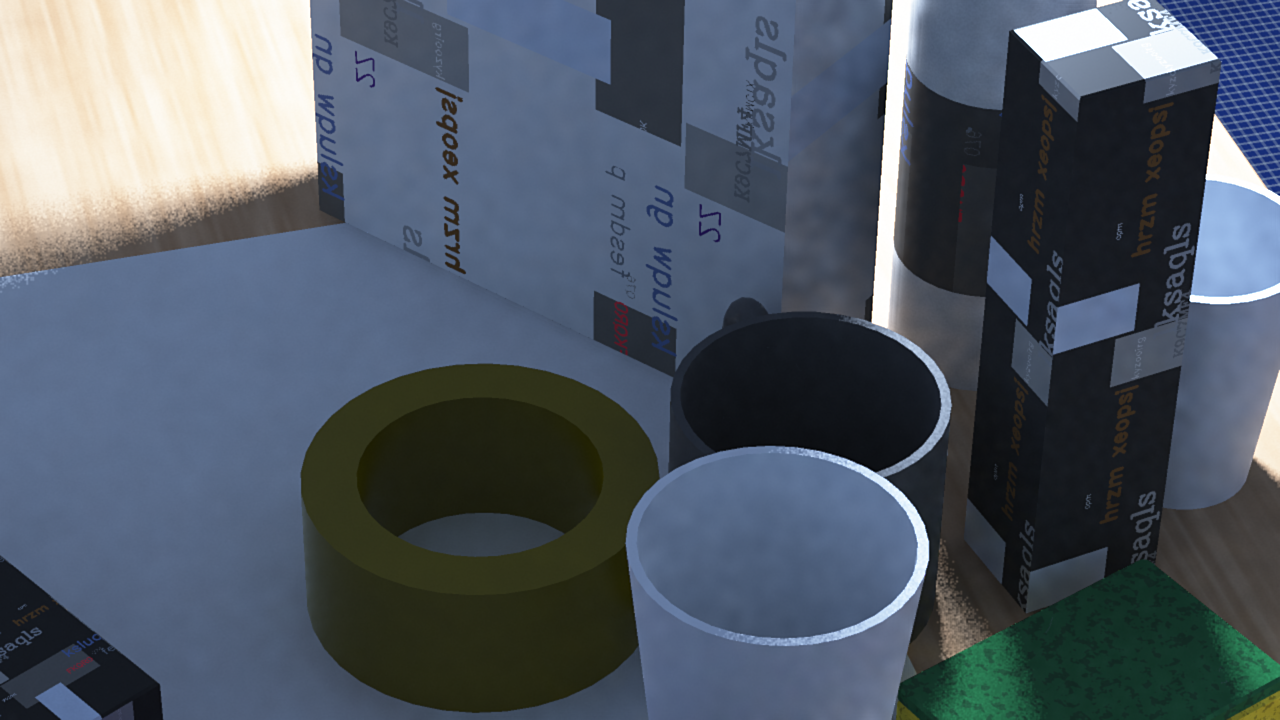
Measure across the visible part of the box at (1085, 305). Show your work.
Real size ≈ 6.1 cm
Edge pixels: (985, 297), (1187, 315)
Size in pixels = sqrt((1187 - 985)^2 + (315 - 297)^2) = 203 px
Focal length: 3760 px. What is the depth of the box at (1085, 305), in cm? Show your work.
Distance from the camera = focal length * real size / size in pixels = 3760 * 6.1 / 203 = 113.0 cm
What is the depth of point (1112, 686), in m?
1.12
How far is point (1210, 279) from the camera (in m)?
1.23
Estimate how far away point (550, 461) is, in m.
1.19
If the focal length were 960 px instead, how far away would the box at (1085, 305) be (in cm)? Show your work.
Distance from the camera = focal length * real size / size in pixels = 960 * 6.1 / 203 = 28.8 cm
